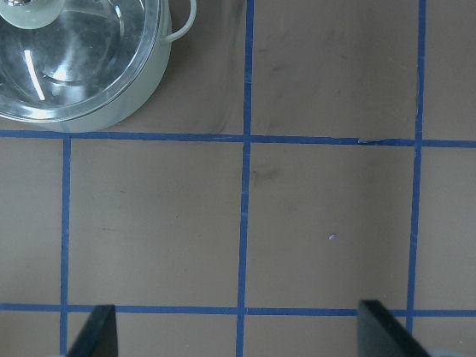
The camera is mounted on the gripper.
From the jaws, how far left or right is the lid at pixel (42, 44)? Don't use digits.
left: eight inches

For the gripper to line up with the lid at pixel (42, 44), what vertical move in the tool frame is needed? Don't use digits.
up: seven inches

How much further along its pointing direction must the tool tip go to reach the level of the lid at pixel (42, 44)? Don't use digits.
thirteen inches

